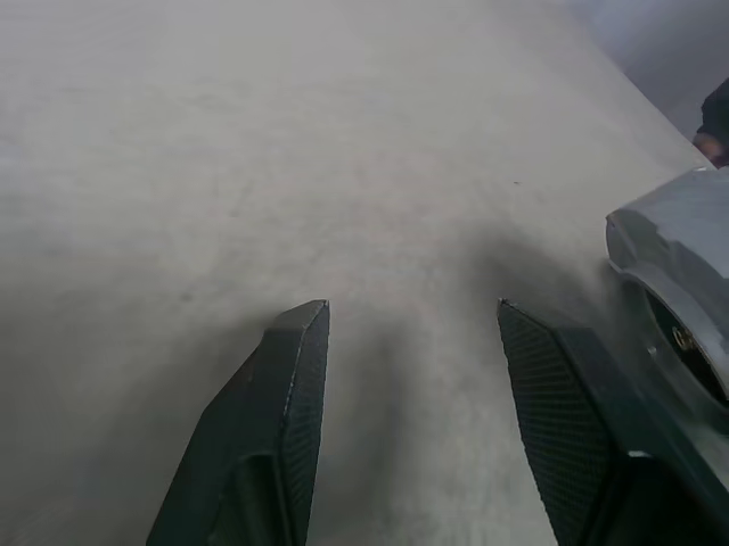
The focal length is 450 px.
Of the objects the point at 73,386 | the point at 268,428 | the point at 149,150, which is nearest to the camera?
the point at 268,428

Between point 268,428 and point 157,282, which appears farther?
point 157,282

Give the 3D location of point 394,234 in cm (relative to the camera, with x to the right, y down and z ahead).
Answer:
(1.0, -1.5, 16.6)

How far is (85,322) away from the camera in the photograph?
0.319 feet

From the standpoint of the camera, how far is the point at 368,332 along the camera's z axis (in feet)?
0.43

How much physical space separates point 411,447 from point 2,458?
0.281 ft

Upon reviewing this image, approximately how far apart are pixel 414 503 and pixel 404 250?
0.277 ft

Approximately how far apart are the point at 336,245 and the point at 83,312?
0.07 meters

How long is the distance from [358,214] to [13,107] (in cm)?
10.4

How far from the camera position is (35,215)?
0.11 metres

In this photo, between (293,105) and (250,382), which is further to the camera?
(293,105)

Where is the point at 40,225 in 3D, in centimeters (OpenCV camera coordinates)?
(-7.7, -1.2, 10.5)

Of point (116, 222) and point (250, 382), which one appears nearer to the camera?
point (250, 382)

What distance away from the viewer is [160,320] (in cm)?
10.5

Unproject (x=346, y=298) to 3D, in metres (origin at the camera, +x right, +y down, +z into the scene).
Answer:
(-0.006, 0.007, 0.136)

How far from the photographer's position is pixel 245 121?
16.1 centimetres

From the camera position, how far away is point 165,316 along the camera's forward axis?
0.11 metres

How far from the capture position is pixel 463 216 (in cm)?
19.7

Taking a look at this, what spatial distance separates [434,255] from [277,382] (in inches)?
4.40

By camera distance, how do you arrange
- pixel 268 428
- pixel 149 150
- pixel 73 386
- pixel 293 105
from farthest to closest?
pixel 293 105
pixel 149 150
pixel 73 386
pixel 268 428

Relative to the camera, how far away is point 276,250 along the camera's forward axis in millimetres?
134

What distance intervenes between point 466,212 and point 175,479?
168 millimetres

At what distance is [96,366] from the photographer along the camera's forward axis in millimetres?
93
